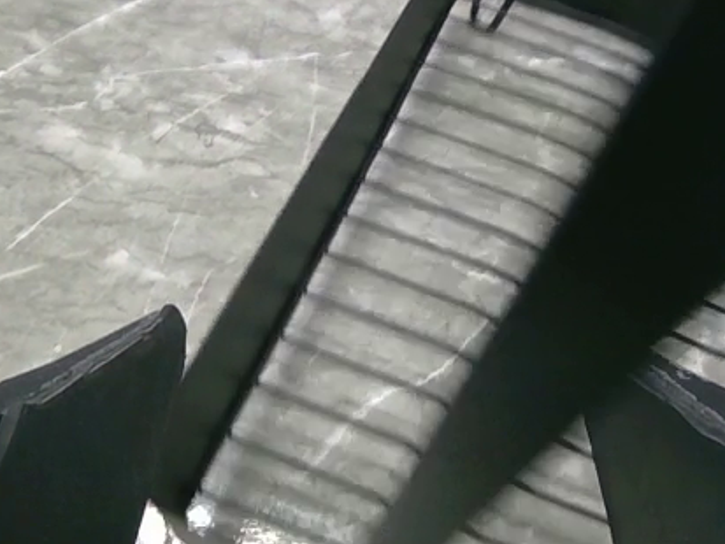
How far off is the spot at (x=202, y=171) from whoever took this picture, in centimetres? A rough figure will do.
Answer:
29 centimetres
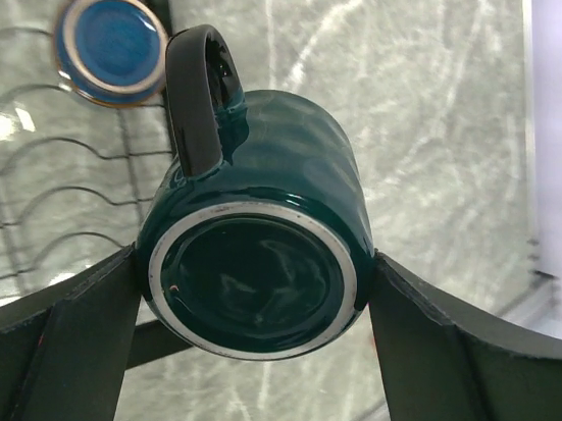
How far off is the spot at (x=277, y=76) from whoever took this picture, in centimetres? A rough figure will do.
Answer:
37 centimetres
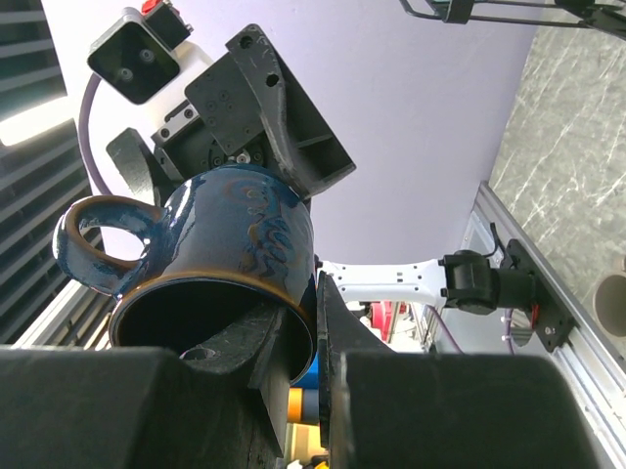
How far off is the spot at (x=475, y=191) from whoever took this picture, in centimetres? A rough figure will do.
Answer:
83 centimetres
